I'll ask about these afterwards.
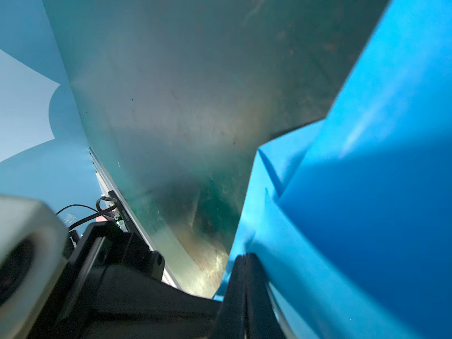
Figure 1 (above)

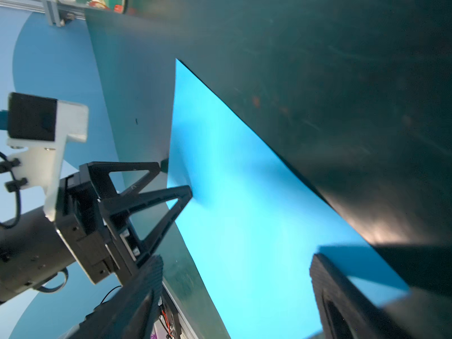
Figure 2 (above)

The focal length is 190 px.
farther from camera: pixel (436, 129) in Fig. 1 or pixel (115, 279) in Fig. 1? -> Pixel (115, 279) in Fig. 1 is deeper.
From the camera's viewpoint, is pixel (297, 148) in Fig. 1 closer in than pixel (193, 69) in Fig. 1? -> yes
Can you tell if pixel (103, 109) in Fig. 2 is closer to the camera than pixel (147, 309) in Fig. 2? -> no
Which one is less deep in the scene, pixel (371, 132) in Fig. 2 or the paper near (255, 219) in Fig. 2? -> That would be pixel (371, 132) in Fig. 2.
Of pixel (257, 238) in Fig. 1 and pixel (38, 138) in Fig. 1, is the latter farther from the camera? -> yes
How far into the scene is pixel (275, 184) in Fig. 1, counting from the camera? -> Close to 6.9 centimeters.
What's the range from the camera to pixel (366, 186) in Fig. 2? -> Around 6.9 centimeters.
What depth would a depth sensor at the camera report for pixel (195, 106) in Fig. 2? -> Roughly 15.7 centimeters from the viewpoint.
